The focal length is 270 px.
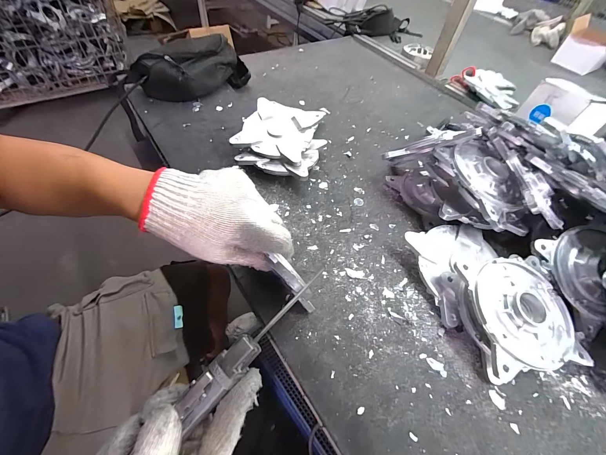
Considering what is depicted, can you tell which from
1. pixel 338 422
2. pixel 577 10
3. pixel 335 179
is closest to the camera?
pixel 338 422

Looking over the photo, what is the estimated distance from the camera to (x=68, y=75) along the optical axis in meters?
1.53

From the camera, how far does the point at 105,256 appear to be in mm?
1225

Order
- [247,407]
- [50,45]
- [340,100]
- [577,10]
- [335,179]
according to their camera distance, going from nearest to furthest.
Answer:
[247,407] → [335,179] → [340,100] → [577,10] → [50,45]

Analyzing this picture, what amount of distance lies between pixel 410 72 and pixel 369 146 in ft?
1.32

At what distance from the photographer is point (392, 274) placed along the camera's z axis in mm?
426

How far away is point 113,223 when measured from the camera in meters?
1.24

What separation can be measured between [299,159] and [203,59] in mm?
389

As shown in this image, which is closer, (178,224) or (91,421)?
(178,224)

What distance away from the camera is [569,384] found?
350 millimetres

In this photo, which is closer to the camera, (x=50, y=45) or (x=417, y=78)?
(x=417, y=78)

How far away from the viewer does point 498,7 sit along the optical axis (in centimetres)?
122.8

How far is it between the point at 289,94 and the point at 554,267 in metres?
0.65

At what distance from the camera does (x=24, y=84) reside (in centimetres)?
145.1

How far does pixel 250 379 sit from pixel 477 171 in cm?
43.3

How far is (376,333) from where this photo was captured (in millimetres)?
370

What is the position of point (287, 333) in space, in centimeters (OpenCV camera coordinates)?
(-2.0, 14.0, 35.8)

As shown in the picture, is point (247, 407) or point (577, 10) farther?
point (577, 10)

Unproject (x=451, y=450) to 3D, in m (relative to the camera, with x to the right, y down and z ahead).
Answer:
(0.164, 0.246, 0.301)

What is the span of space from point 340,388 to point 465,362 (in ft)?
0.57

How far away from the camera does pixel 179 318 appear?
1.682 feet

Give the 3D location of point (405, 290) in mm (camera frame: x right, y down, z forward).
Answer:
(155, 95, 410)

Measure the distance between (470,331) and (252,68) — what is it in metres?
0.78
